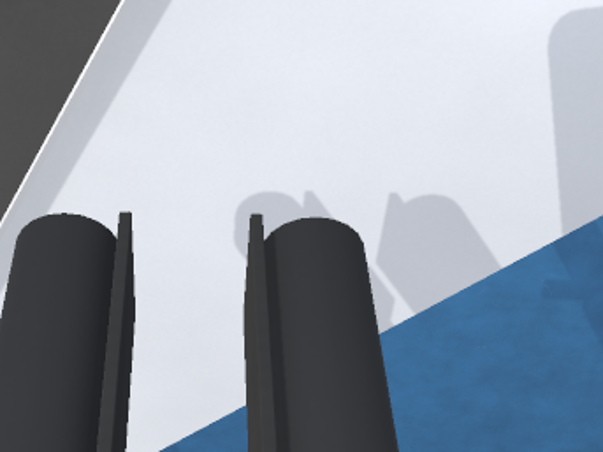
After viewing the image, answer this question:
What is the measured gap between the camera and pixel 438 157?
0.182m

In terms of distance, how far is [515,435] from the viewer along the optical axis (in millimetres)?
1462

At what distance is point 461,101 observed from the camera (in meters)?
0.173

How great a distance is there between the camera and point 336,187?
187 mm
